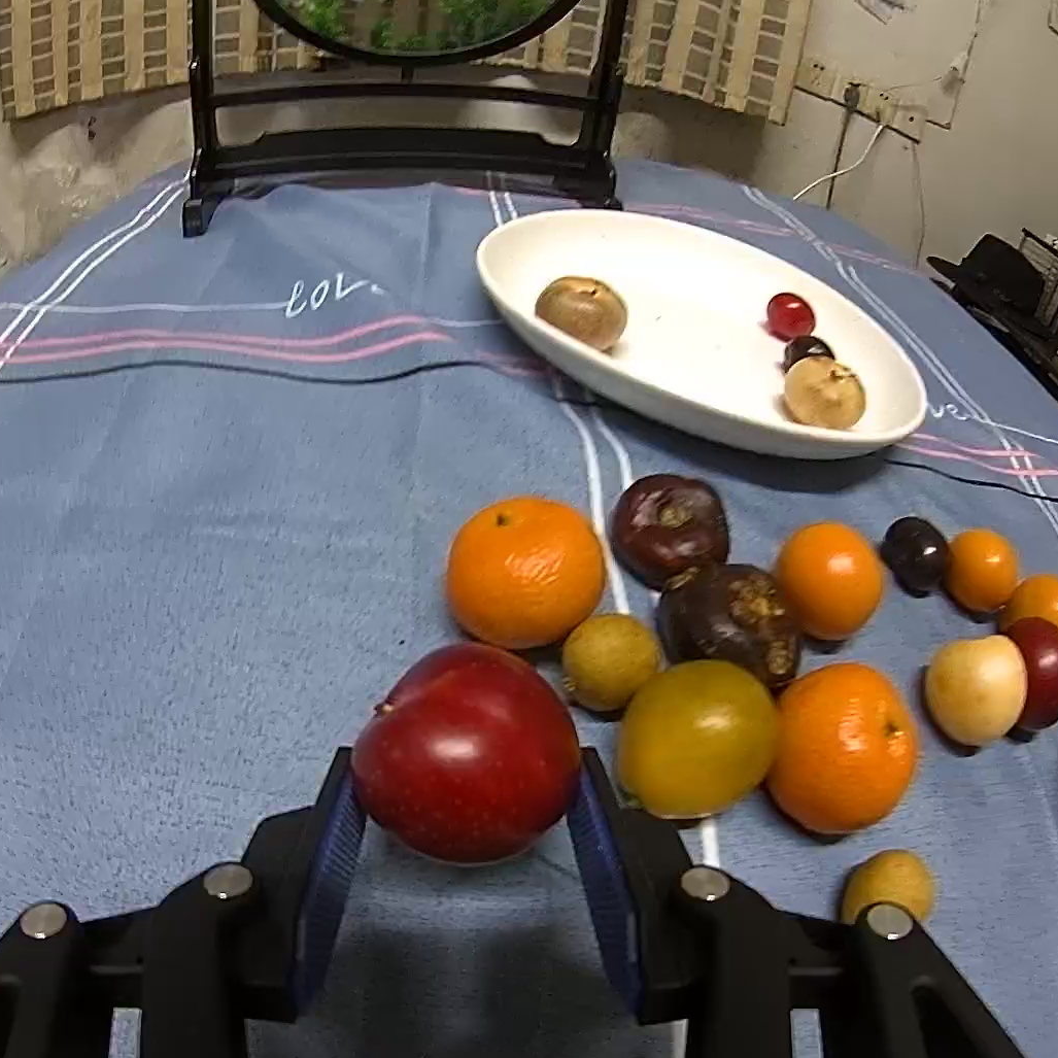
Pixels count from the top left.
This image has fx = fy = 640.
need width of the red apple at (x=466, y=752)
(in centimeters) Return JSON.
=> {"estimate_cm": 3.7}
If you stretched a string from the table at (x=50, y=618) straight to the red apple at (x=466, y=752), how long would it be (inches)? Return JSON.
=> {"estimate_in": 6.2}
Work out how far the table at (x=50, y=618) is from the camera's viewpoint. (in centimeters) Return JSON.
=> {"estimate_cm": 17.5}
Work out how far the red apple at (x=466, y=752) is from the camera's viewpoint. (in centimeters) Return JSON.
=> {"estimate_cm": 9.6}
